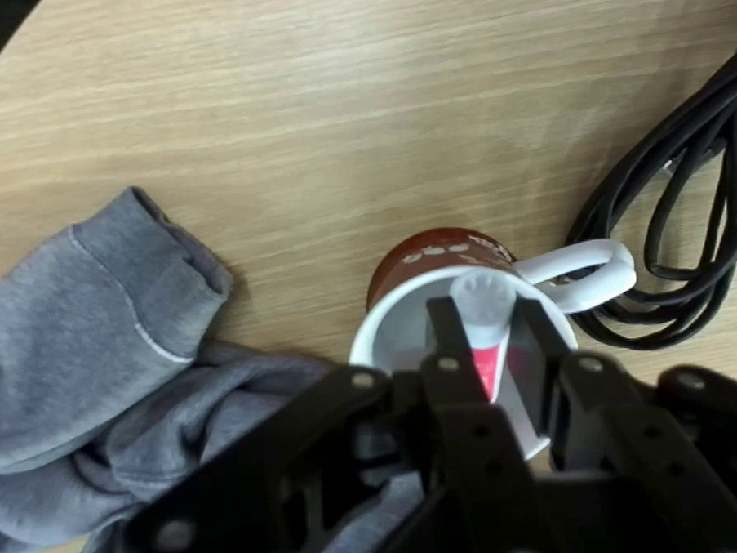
<question>is the spot at pixel [250, 211] nearer to camera compared to the spot at pixel [462, 510]
Format: JSON</question>
<answer>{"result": false}</answer>
<question>Tell me if the spot at pixel [202, 318] is beyond 20 centimeters from the camera. Format: JSON</question>
<answer>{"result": true}</answer>
<question>How far does the spot at pixel [323, 287] lie from the point of view of this shot? (in centimeters) Format: JSON</question>
<answer>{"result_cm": 33.2}</answer>
<question>What's the depth to the spot at pixel [663, 362]? (in centimeters) Format: JSON</question>
<answer>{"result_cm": 33.0}</answer>
<question>What is the true 3D distance from the spot at pixel [663, 362] to the spot at pixel [137, 215]? (in centimeters) Format: JSON</question>
<answer>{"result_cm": 29.3}</answer>
<question>Say the depth of the spot at pixel [137, 215]. (in centimeters) Format: JSON</question>
<answer>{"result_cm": 30.7}</answer>
<question>Any idea how far the spot at pixel [250, 211] is from the spot at pixel [202, 318]? (in centimeters) Format: JSON</question>
<answer>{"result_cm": 6.5}</answer>
